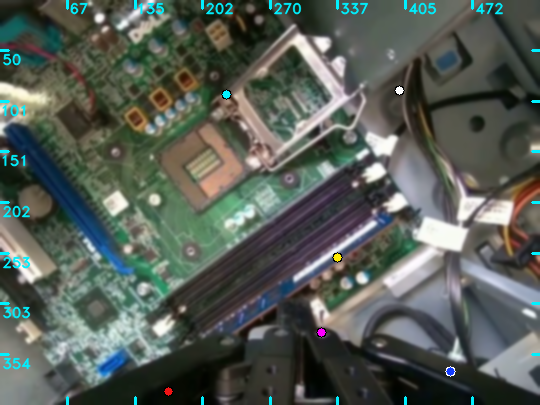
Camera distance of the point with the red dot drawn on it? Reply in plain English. About 3.4 in from the camera.
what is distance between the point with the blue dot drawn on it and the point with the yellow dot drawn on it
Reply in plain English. 3.9 in
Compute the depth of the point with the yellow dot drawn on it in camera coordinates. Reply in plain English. I'd estimate 7.3 in.
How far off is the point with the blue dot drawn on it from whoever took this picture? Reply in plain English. Depth: 3.5 in.
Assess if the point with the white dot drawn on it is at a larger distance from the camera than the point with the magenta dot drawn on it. Yep
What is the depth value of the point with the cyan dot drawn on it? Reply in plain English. It's 7.4 in away.
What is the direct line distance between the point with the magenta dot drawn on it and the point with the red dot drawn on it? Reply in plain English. Roughly 2.2 in.
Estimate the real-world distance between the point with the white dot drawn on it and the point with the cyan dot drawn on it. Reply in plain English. Approximately 4.1 in.
